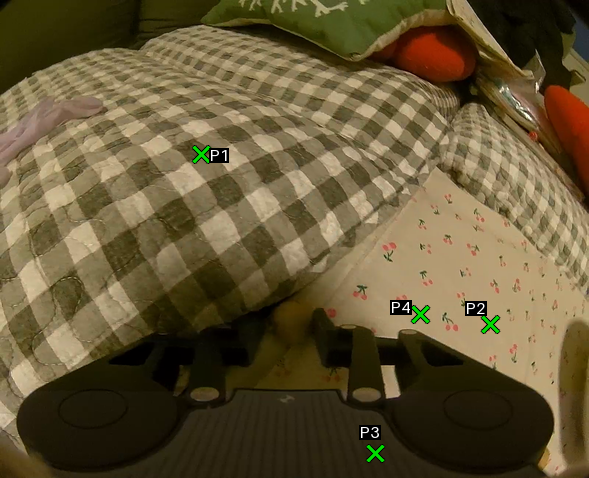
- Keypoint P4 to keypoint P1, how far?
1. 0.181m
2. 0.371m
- 1
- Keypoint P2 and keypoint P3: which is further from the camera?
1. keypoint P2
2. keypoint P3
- 1
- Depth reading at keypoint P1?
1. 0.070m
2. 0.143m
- 2
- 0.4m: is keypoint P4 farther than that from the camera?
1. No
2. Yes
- 1
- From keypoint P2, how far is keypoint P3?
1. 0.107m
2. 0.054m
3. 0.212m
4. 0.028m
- 3
